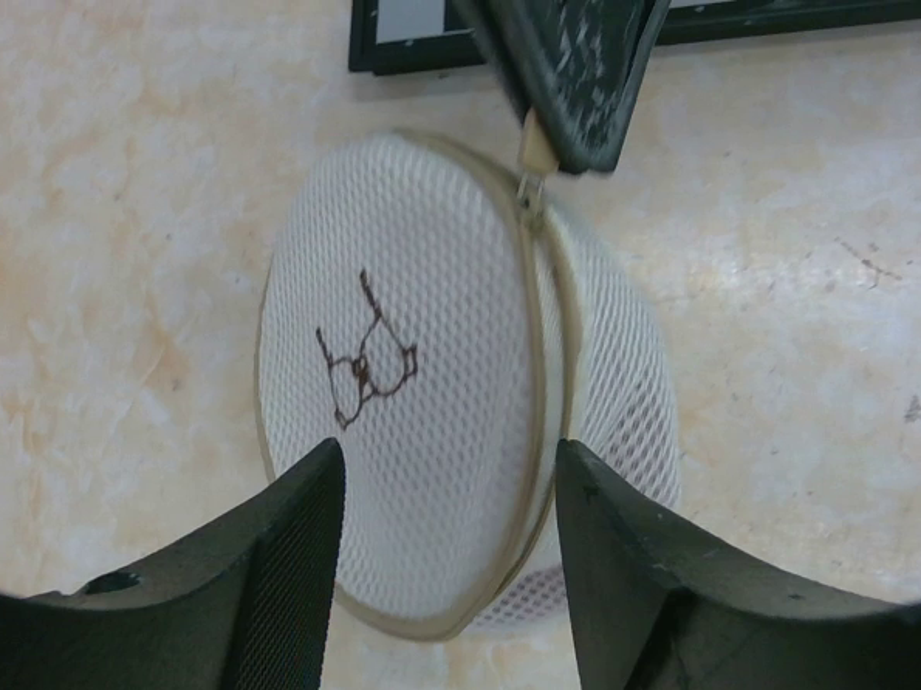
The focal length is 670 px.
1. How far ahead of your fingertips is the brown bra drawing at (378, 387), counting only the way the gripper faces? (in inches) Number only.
1.8
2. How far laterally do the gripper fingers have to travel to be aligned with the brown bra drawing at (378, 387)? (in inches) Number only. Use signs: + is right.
-0.9
